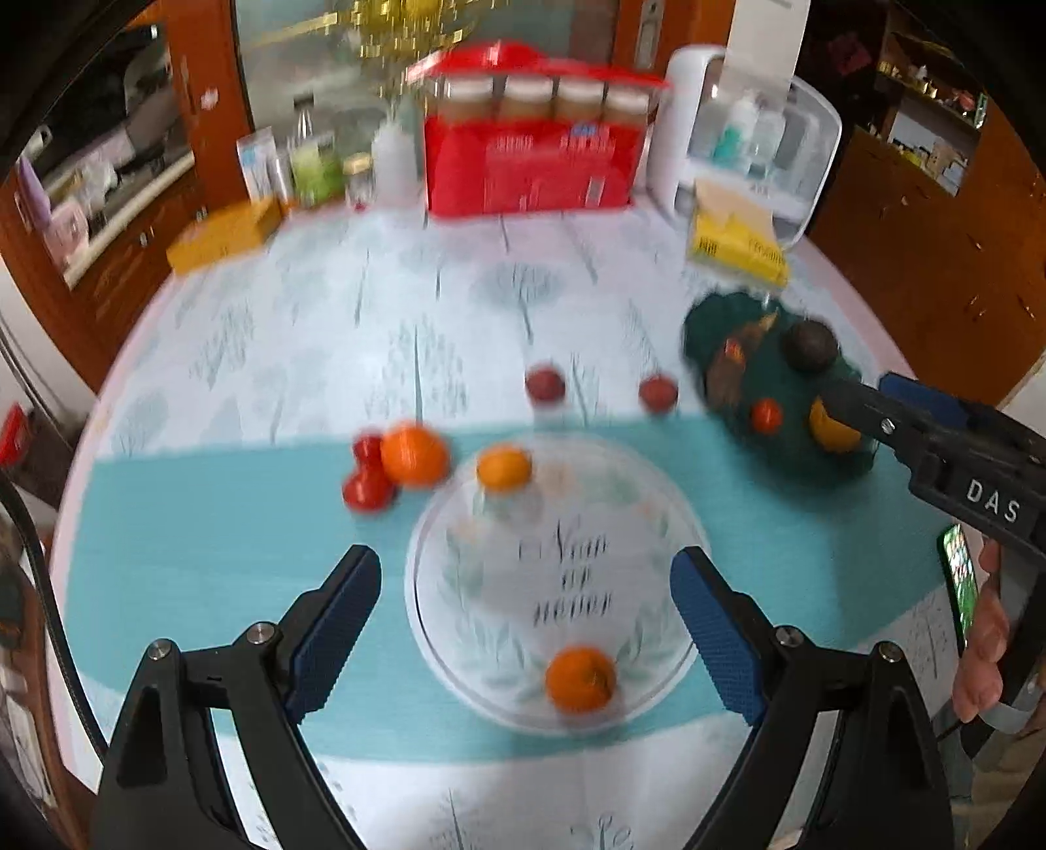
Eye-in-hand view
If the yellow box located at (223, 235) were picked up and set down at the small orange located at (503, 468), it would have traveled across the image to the right.
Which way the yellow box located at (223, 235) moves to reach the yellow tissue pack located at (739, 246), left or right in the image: right.
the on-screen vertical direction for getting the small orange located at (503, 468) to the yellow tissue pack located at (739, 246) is up
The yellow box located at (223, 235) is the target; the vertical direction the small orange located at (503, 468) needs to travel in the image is up.
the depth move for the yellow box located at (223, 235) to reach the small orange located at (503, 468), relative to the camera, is closer
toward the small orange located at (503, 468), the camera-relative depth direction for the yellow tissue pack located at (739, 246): closer
